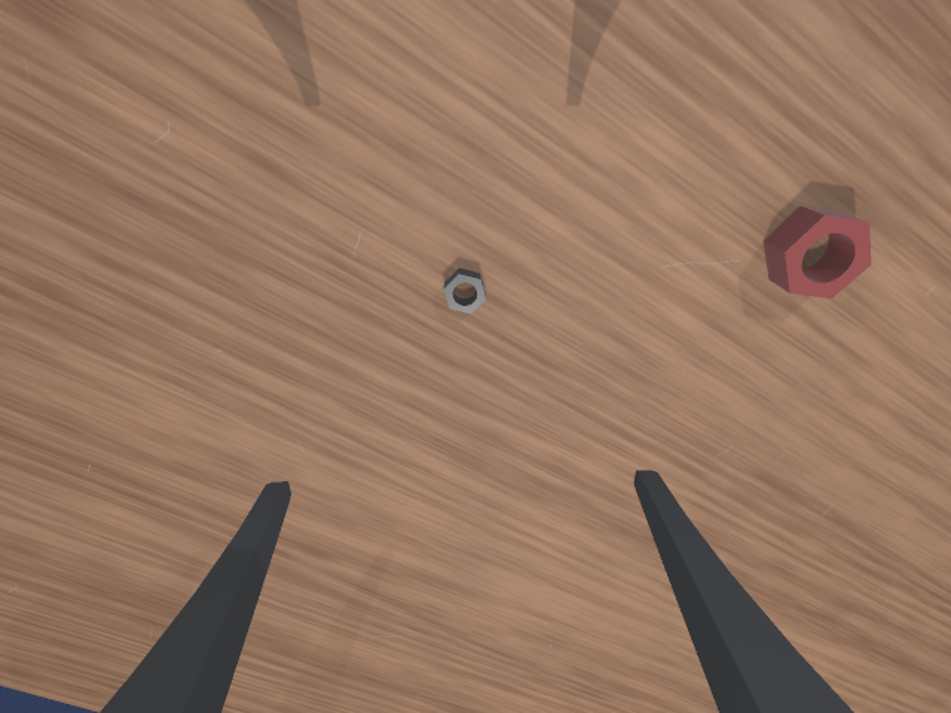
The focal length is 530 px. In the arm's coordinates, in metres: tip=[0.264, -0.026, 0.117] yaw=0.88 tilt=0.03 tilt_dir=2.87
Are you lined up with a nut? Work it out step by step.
Nut: at (459, 302)
Where the gripper would land: (462, 290)
Error right in the picture: about -0.001 m
Error up in the picture: about -0.003 m
Picture right, in the arm's axes = (cos(yaw), sin(yaw)) = (cos(0.88), sin(0.88)) = (0.637, 0.771)
Picture up, in the arm's axes = (-sin(yaw), cos(yaw)) = (-0.771, 0.637)
Move = error right * picture right + error up * picture up = -0.001 * (0.637, 0.771) + (-0.003) * (-0.771, 0.637) = (0.002, -0.003) m
Goal = tip + move = (0.264, -0.026) + (0.002, -0.003) = (0.266, -0.029) m
Length of the move = sqrt(0.002^2 + (-0.003)^2) = 0.004 m
Lined up (within 0.02 m)? 0.004 < 0.02, so yes
